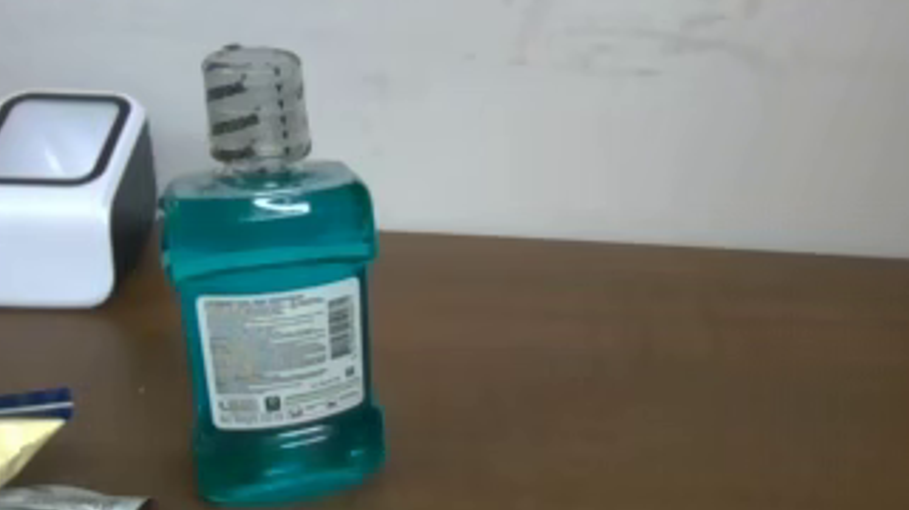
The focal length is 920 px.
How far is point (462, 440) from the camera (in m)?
0.423
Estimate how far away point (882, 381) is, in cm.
49.4
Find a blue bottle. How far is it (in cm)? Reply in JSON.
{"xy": [270, 239], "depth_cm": 31.8}
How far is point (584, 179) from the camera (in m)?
0.620
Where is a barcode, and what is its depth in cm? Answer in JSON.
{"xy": [346, 301], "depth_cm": 34.5}
